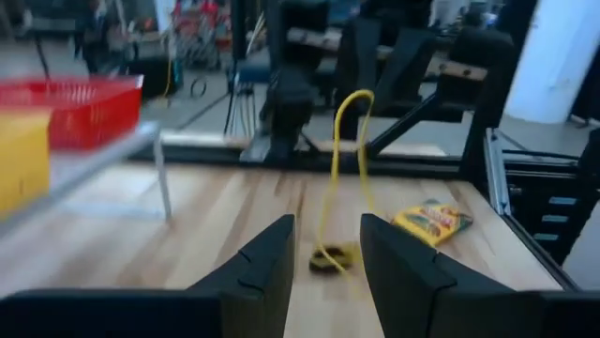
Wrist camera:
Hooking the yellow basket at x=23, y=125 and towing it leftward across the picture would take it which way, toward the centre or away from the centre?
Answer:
Away from the centre.
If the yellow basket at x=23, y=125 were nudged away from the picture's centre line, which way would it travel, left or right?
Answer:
Left.
